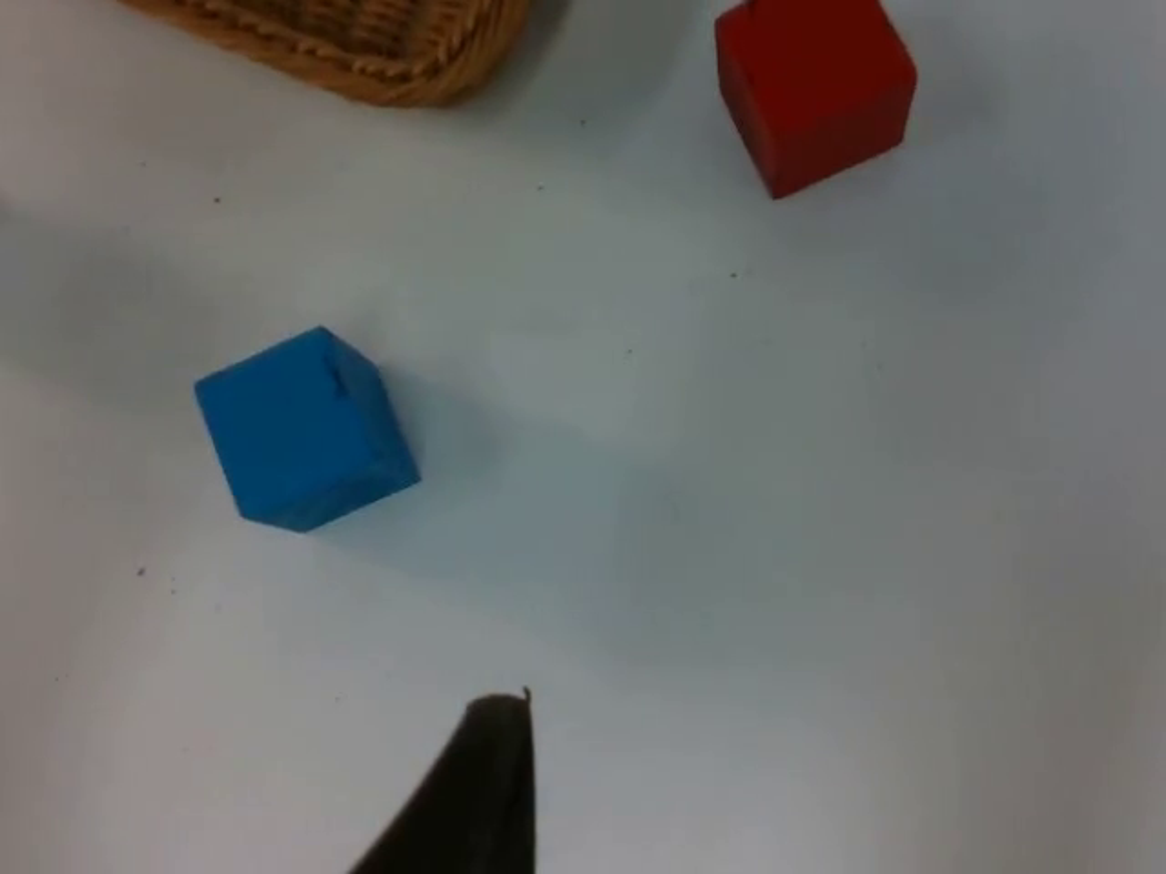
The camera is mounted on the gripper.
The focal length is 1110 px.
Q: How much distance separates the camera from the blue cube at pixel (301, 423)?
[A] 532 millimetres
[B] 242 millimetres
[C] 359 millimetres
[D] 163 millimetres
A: C
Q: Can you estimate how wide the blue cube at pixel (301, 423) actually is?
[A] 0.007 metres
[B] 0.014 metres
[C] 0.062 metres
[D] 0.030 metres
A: C
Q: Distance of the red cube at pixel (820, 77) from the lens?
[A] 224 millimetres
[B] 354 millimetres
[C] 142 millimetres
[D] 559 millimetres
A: B
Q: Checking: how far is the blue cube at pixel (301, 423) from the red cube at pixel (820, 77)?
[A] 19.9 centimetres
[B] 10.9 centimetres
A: A
